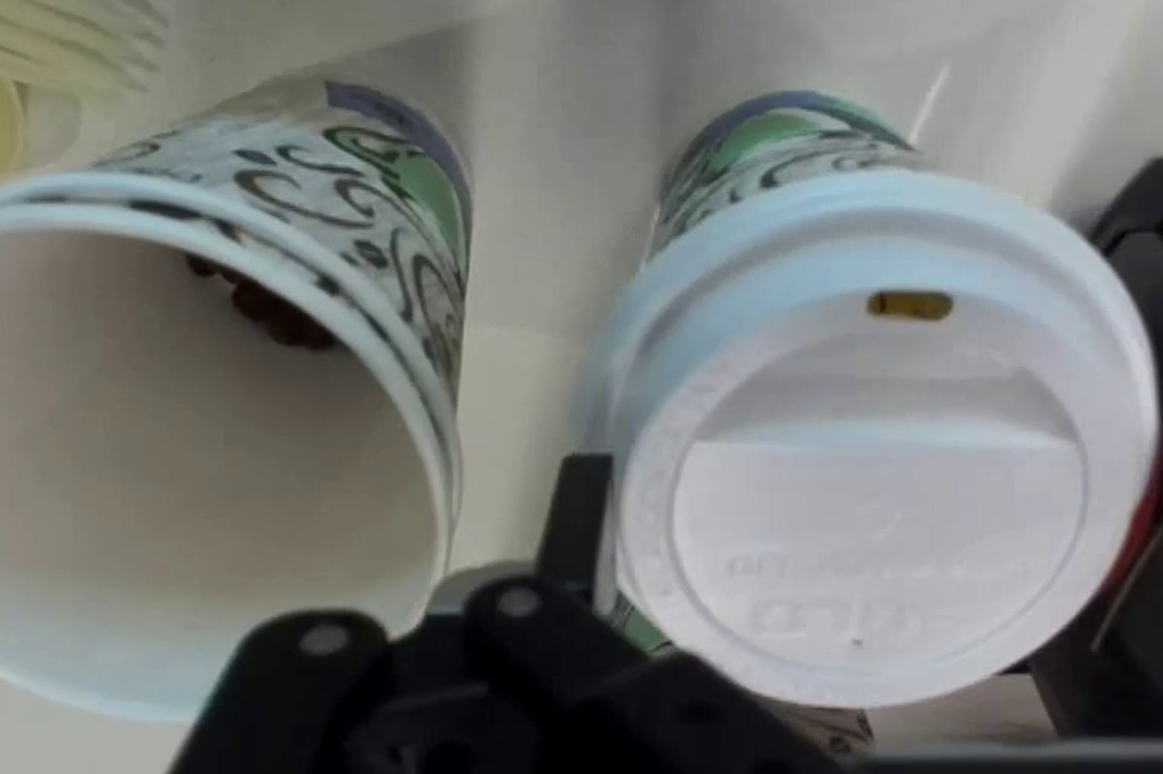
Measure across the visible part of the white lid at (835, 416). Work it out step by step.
Actual size ≈ 9.3 cm
Endpoints: (621, 295), (1111, 572)
Size in the image = √((1111 - 621)² + (572 - 295)²) = 563 px
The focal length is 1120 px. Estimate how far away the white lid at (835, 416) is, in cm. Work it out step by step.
Depth = focal length · actual size / size in the image = 1120 · 9.3 / 563 = 18.5 cm
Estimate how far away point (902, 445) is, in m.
0.170
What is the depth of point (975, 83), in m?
0.269
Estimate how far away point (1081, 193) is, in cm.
28.3
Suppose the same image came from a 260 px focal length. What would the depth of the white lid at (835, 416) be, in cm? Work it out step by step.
Depth = focal length · actual size / size in the image = 260 · 9.3 / 563 = 4.3 cm
